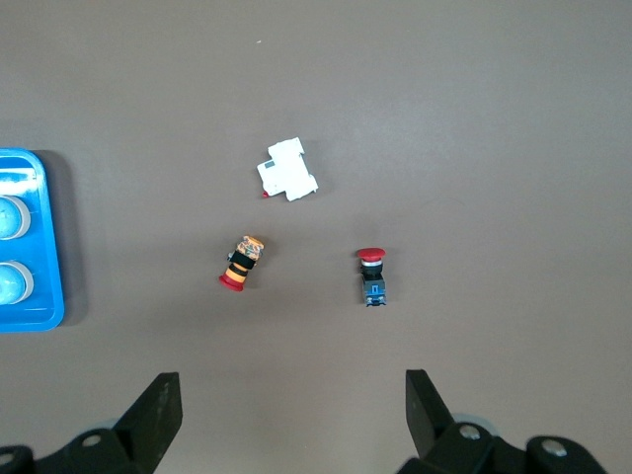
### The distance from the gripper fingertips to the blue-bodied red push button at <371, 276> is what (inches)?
Distance is 15 in.

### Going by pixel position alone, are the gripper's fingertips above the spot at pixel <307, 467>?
Yes.

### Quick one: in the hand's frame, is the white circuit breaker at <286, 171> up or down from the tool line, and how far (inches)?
Shift 4 in up.

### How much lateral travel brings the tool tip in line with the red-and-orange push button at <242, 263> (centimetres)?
Around 9 cm left.

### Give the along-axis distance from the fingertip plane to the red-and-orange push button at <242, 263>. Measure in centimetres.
Looks like 37 cm.

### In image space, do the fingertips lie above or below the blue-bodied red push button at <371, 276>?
The fingertips appear below the blue-bodied red push button at <371, 276> in the photo.

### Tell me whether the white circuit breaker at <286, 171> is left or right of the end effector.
I'm going with left.

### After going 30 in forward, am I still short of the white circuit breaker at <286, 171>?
no

